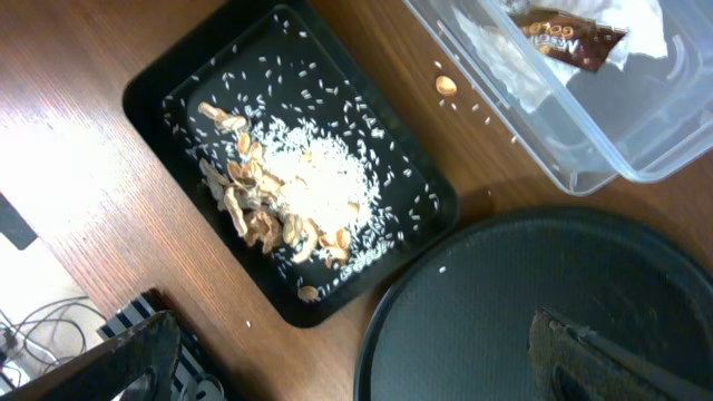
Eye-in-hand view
Report the depth value at the spot at (450, 351). Use centimeters. A rough figure will do.

Approximately 36 cm

The spot at (519, 105) — depth? Use centimeters. A rough figure will do.

Approximately 33 cm

Is the separation between the spot at (554, 202) and the camera under 17 cm? Write 1 for yes and 0 for no.

0

Say the depth of the spot at (265, 81). Use centimeters. A rough figure will do.

Approximately 35 cm

Tell me the distance from the viewpoint to the spot at (465, 233). Use centimeters. A rough figure will do.

Approximately 35 cm

